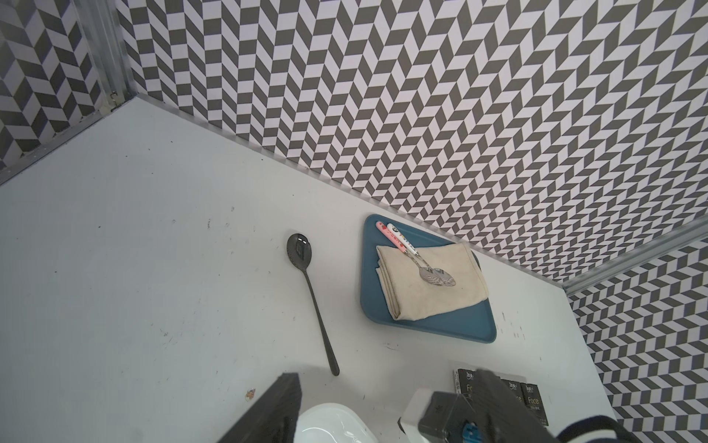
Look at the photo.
The gap between the jaw tips and the tan cloth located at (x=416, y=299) is about 37.1 centimeters.
Relative to the gripper, the black spoon is on the left.
The remaining forward travel before the fingers are even with the black spoon is 29.5 centimeters.
